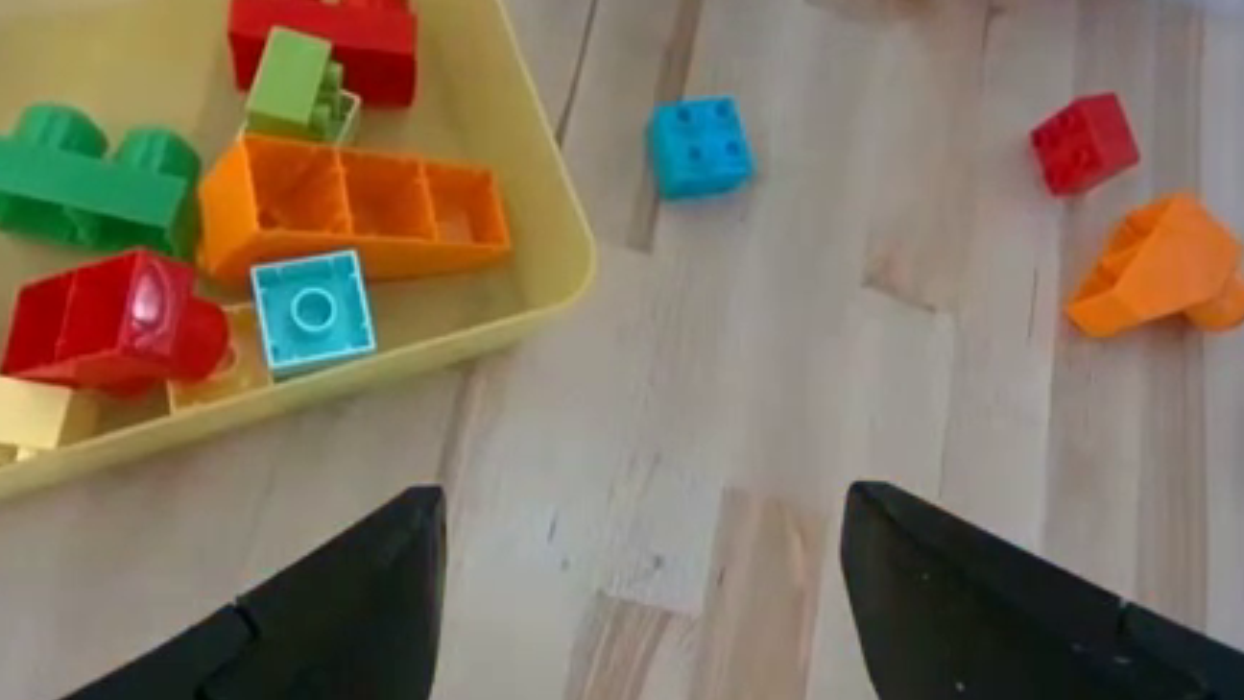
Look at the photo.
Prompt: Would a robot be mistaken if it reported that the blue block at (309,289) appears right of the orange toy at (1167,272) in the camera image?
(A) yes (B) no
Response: (A)

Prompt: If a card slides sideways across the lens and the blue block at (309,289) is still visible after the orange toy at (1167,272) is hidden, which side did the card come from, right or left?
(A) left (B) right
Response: (B)

